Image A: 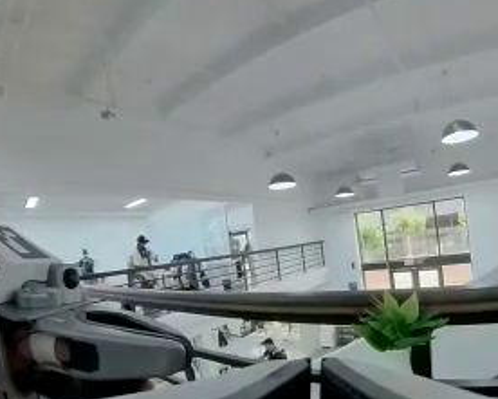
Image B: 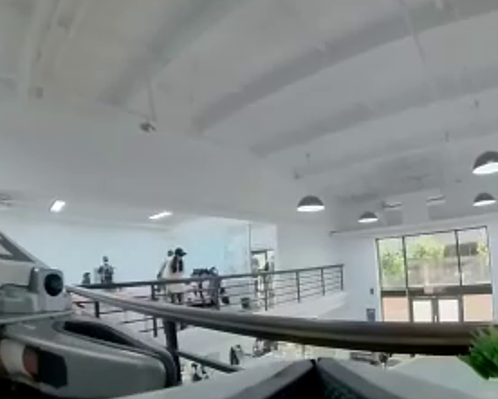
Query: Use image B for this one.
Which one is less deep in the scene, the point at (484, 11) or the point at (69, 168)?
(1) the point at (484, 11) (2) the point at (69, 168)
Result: (1) the point at (484, 11)
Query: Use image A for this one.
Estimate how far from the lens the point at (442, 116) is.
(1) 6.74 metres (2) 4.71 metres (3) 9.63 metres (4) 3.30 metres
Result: (2) 4.71 metres
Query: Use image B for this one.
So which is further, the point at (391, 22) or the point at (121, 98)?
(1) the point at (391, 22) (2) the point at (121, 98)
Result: (2) the point at (121, 98)
